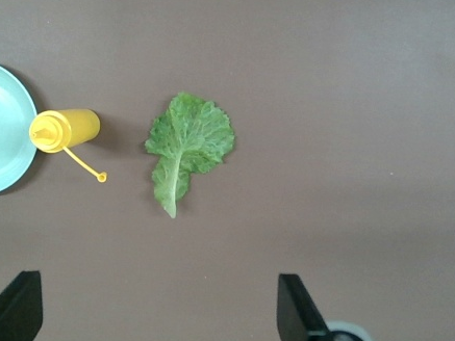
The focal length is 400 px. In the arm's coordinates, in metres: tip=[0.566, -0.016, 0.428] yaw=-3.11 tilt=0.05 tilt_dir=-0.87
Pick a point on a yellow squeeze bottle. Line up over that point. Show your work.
Yellow squeeze bottle: at (68, 130)
Spot straight below the gripper: (189, 157)
Gap right in the image ~ -0.133 m
Gap up in the image ~ 0.047 m
Image right, in the arm's axes = (cos(yaw), sin(yaw)) = (cos(-3.11), sin(-3.11)) = (-1.000, -0.032)
Image up, in the arm's axes = (-sin(yaw), cos(yaw)) = (0.032, -1.000)
Move = gap right * image right + gap up * image up = -0.133 * (-1.000, -0.032) + 0.047 * (0.032, -1.000) = (0.135, -0.043) m
New position = tip + move = (0.566, -0.016) + (0.135, -0.043) = (0.701, -0.059) m
Length of the move = sqrt(0.135**2 + (-0.043)**2) = 0.142 m
Lined up already (within 0.02 m)? 0.142 >= 0.02, so no
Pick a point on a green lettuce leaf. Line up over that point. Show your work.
Green lettuce leaf: at (187, 140)
Spot straight below the gripper: (189, 157)
Gap right in the image ~ -0.002 m
Gap up in the image ~ 0.024 m
Image right, in the arm's axes = (cos(yaw), sin(yaw)) = (cos(-3.11), sin(-3.11)) = (-1.000, -0.032)
Image up, in the arm's axes = (-sin(yaw), cos(yaw)) = (0.032, -1.000)
Move = gap right * image right + gap up * image up = -0.002 * (-1.000, -0.032) + 0.024 * (0.032, -1.000) = (0.003, -0.024) m
New position = tip + move = (0.566, -0.016) + (0.003, -0.024) = (0.569, -0.040) m
Length of the move = sqrt(0.003**2 + (-0.024)**2) = 0.024 m
Lined up already (within 0.02 m)? 0.024 >= 0.02, so no
